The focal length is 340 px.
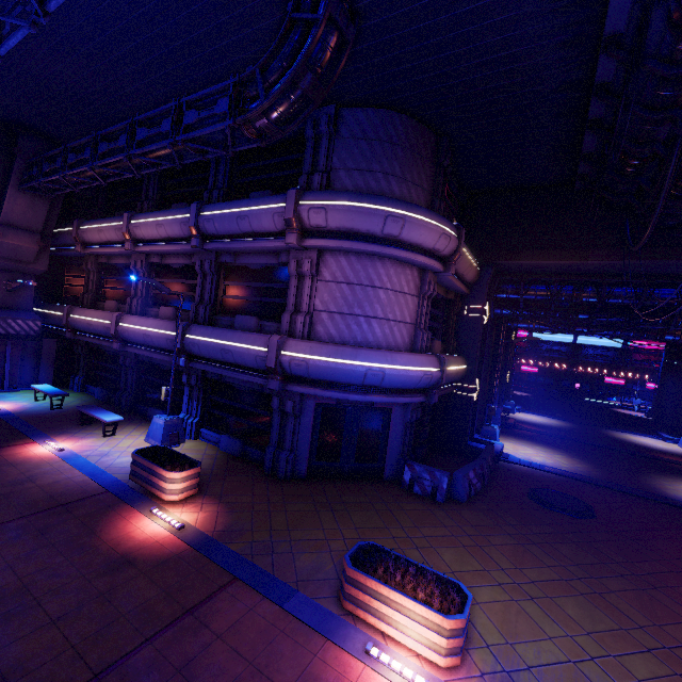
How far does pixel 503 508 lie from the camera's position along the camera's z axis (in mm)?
11188

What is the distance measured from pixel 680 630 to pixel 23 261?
91.1ft

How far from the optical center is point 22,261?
1789 centimetres

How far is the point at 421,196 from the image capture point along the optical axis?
38.8ft

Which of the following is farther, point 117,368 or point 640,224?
point 117,368

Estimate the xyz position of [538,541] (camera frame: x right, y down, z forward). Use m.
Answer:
(5.47, 5.56, 9.44)

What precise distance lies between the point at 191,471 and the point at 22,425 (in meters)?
8.95

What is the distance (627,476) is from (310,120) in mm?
20616

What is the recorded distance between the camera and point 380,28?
8477 mm

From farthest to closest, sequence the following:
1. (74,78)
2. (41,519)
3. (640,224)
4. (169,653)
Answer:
(640,224) → (74,78) → (41,519) → (169,653)

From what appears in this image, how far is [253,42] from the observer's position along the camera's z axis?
369 inches

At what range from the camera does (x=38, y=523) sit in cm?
760

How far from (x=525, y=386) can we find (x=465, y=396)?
50.3 metres

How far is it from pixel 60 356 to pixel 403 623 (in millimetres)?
24803

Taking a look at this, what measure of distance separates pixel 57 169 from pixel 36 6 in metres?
11.4

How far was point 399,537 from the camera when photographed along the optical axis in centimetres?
880

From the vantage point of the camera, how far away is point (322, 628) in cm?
580

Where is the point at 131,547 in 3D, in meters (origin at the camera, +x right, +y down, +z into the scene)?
(-4.44, 4.37, 7.22)

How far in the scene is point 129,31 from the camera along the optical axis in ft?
31.3

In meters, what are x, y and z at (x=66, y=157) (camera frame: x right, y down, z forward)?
(-11.03, -7.39, 13.71)

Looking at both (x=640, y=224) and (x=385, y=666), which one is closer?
(x=385, y=666)

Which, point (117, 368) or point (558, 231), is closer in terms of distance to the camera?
point (558, 231)

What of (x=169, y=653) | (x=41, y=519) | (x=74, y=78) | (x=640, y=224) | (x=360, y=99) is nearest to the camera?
(x=169, y=653)
